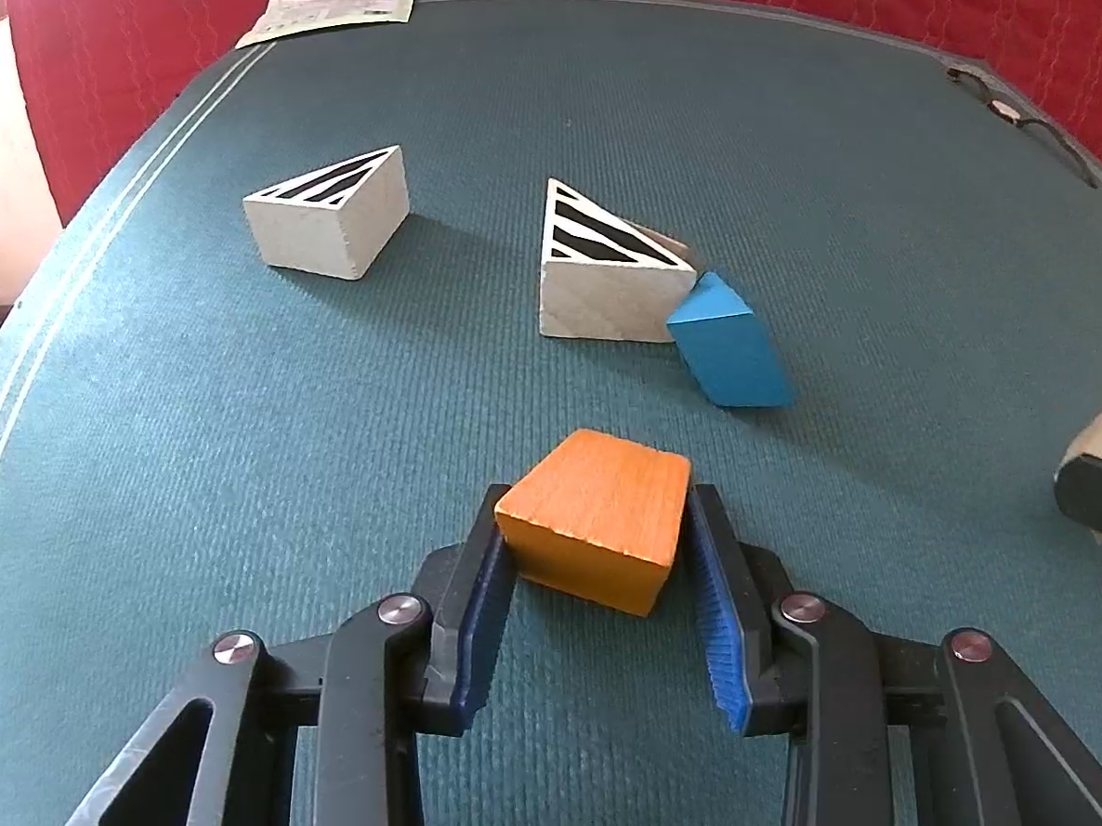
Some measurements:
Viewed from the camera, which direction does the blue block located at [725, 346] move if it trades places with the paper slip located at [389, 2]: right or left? left
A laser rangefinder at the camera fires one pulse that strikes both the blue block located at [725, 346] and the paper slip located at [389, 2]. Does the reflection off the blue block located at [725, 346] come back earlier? yes
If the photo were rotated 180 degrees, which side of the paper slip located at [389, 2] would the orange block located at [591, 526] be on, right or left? left
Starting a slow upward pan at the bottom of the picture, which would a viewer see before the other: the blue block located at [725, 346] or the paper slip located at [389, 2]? the blue block
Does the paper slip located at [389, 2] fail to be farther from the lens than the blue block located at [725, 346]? no
